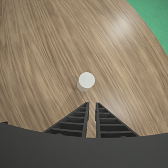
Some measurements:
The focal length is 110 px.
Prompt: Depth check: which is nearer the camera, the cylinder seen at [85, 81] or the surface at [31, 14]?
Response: The cylinder seen at [85, 81].

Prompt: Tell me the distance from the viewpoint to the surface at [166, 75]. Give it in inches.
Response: Roughly 11.2 in.

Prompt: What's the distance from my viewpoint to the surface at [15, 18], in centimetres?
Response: Roughly 25.1 cm.

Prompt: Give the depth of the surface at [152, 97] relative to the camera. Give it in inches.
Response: Roughly 10.3 in.

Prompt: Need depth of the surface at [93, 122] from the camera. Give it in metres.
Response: Roughly 0.229 m.

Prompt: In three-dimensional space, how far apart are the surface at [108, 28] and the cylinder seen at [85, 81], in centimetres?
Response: Roughly 18.8 cm.

